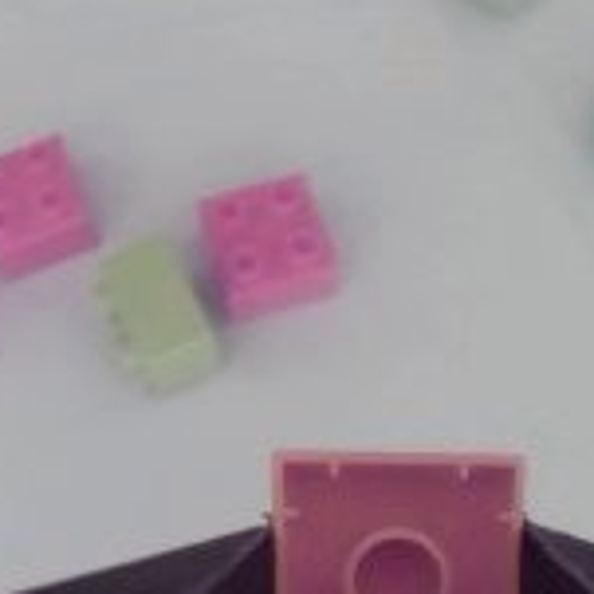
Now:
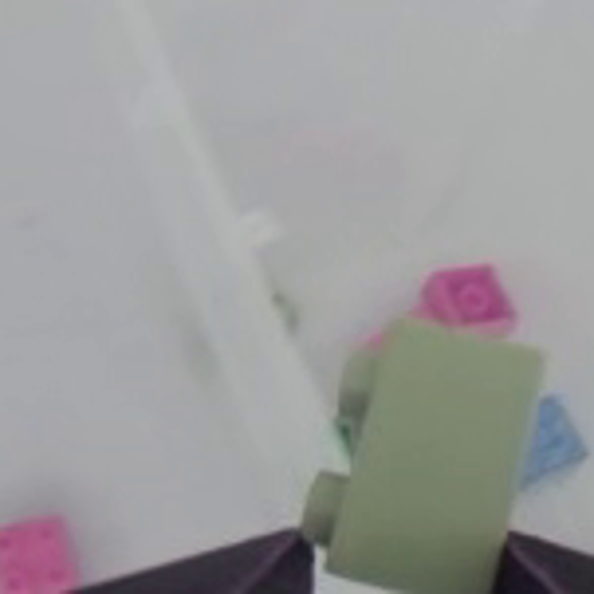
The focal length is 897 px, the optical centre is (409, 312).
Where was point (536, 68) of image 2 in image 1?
out of view
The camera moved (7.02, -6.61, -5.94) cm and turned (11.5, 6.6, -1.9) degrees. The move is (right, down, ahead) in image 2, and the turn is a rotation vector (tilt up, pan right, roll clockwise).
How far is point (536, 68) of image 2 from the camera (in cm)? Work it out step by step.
In image 1: out of view, so can't triangulate
Depth by eye ≈ 35.2 cm
